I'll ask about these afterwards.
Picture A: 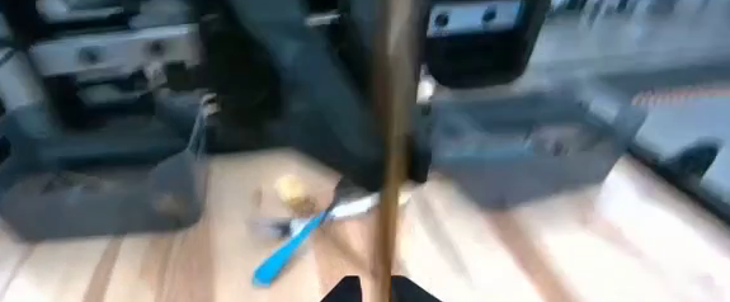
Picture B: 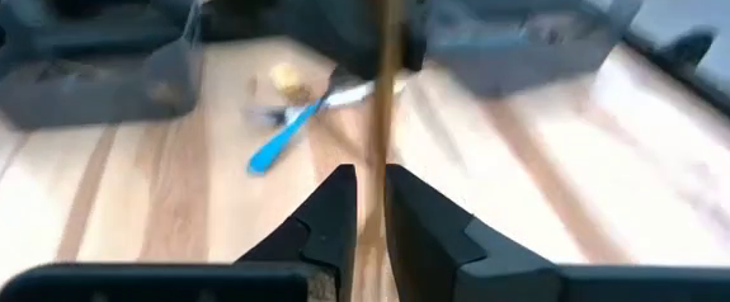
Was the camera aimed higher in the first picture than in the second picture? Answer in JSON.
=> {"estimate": "yes"}
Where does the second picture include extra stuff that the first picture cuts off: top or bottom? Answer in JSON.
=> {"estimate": "bottom"}
